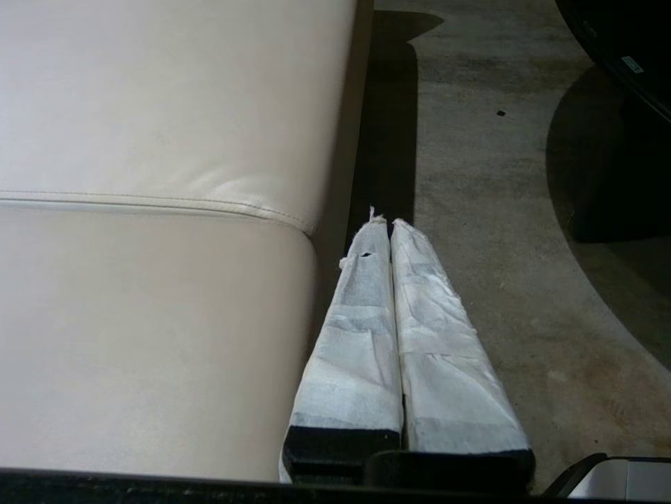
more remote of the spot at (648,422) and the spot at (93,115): The spot at (648,422).
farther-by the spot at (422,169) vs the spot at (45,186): 56.1 centimeters.
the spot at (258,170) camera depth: 39.6 centimeters.
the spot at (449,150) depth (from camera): 98.8 centimeters.
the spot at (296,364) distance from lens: 31.5 centimeters.
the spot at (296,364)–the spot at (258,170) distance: 17.4 centimeters.
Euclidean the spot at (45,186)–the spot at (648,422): 84.5 centimeters.
